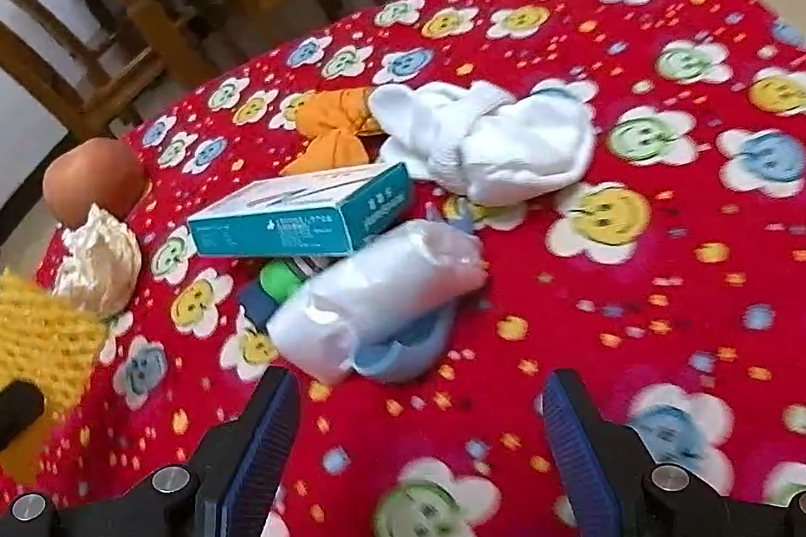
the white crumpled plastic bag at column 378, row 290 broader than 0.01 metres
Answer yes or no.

yes

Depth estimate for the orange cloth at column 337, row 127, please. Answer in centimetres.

24.8

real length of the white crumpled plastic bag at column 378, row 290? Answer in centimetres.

7.7

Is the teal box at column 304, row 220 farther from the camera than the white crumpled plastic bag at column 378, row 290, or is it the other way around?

teal box

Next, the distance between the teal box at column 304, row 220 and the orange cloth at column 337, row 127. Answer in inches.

3.2

